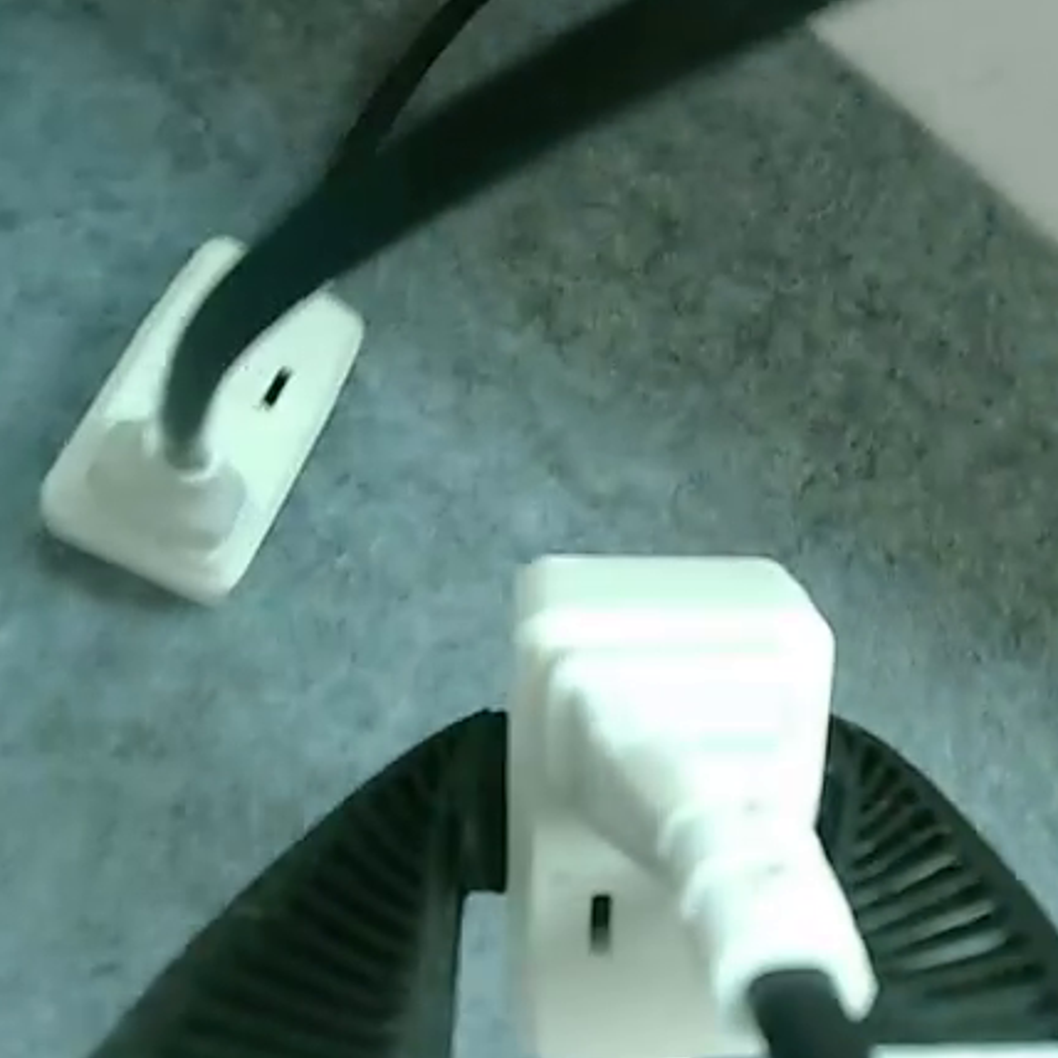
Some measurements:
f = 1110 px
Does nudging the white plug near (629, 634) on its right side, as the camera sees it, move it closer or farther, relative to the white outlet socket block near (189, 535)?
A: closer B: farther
A: closer
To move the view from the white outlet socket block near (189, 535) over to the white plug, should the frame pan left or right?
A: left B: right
B: right
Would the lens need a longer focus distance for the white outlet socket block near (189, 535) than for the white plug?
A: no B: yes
B: yes
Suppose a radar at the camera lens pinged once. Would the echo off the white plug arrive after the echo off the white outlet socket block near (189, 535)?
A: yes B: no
B: no
